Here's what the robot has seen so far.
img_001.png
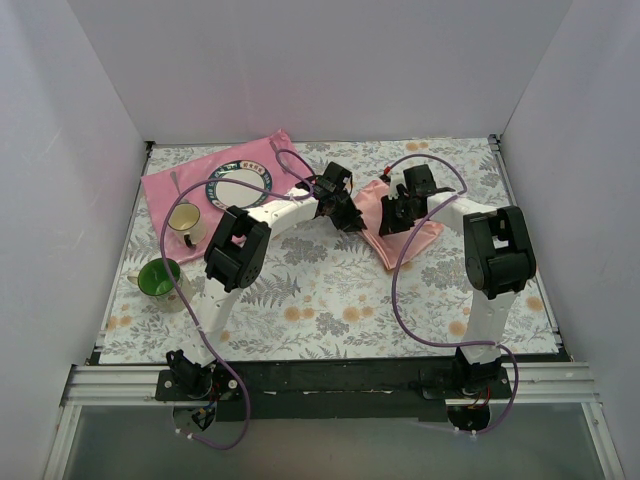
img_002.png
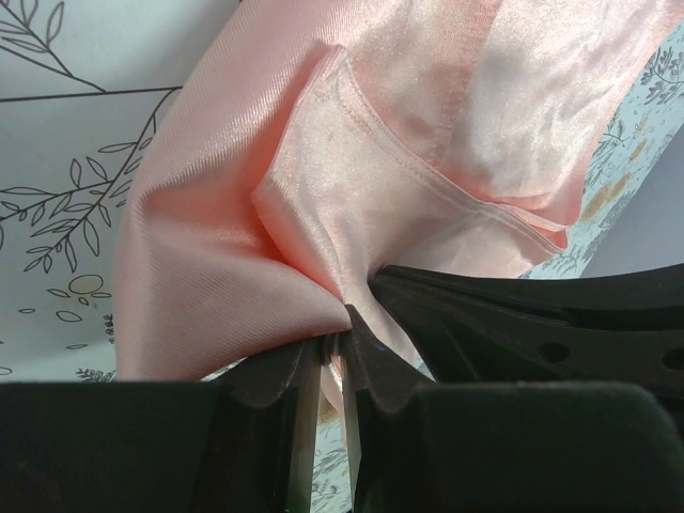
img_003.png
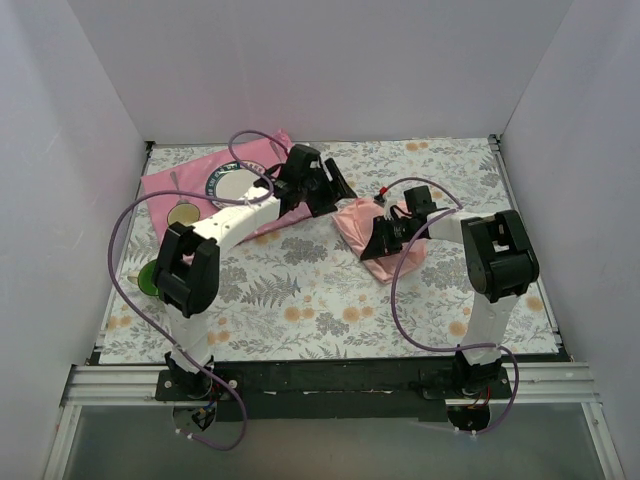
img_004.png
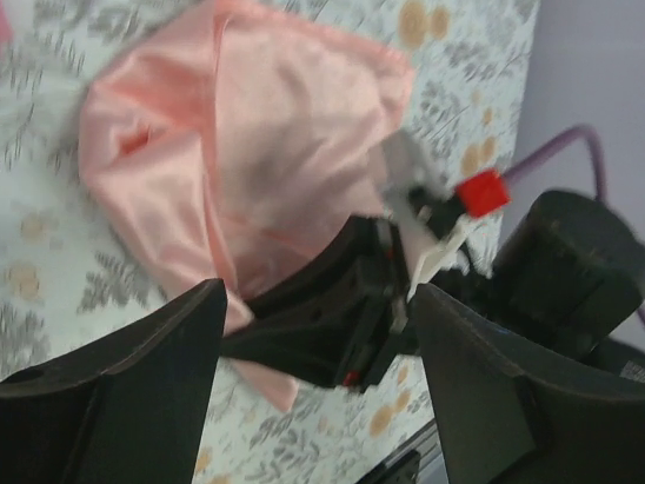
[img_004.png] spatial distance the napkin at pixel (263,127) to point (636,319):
52.0 cm
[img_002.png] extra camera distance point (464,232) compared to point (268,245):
9.6 cm
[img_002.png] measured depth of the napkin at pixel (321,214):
14.2 cm
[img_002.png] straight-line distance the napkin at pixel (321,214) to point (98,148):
6.9 cm
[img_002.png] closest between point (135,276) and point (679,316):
Point (135,276)
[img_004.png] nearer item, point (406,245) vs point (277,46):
Point (406,245)
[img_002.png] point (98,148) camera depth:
9.5 cm
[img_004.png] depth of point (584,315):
23.8 cm
